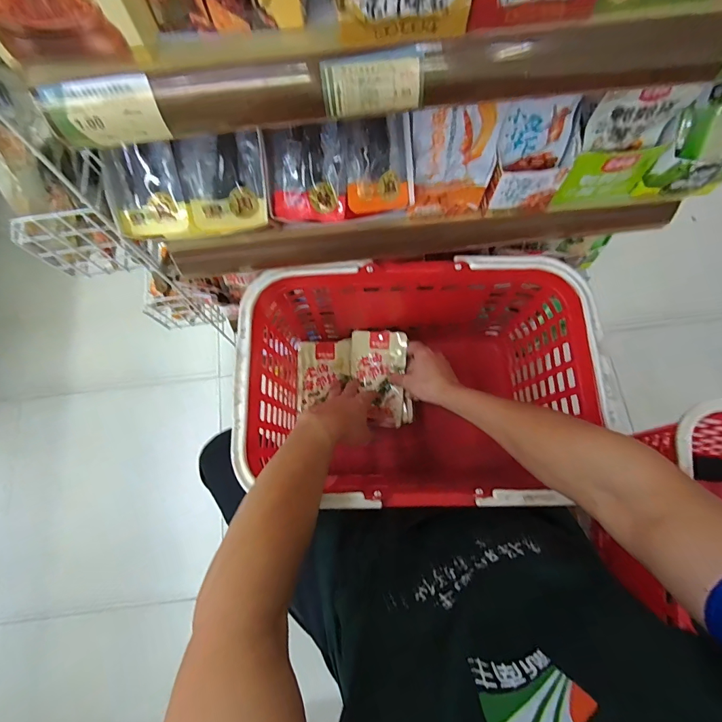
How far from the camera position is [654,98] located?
346 mm

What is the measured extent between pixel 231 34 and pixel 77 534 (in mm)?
1409

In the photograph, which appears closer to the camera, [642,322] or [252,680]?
[252,680]

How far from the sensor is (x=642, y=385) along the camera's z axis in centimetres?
138.7

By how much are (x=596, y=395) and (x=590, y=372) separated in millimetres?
28

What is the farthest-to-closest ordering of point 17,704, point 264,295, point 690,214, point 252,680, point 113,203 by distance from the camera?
point 690,214
point 17,704
point 264,295
point 113,203
point 252,680

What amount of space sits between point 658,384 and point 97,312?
6.091ft

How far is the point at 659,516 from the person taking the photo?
30.6cm

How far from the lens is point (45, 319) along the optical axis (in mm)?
1225

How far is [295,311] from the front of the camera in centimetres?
63.1

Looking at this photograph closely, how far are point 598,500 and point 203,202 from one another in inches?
17.66

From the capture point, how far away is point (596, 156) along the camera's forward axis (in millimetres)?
401

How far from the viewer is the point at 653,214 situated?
0.48m

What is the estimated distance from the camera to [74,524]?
3.950 feet

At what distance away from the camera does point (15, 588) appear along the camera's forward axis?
1.12 meters

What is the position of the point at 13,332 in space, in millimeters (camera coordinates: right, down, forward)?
(-1065, -88, 1224)

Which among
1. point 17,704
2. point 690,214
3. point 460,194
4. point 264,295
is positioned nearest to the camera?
point 460,194

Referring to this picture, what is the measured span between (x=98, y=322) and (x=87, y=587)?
78.2 cm

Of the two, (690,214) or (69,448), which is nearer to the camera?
(69,448)

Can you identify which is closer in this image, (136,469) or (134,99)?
(134,99)

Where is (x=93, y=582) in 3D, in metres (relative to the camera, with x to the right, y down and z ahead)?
(-0.774, 0.642, 1.156)

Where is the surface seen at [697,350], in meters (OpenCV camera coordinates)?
(1.276, -0.040, 1.514)

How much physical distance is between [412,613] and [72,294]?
4.375 feet
